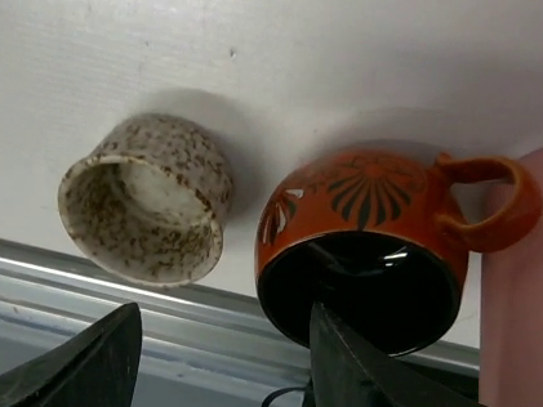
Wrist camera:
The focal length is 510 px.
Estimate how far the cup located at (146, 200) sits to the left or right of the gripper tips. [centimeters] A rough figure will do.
left: 4

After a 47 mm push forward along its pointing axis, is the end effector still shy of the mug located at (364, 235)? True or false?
false

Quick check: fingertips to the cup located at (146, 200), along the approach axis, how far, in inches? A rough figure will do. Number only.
4

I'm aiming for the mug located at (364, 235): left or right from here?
right

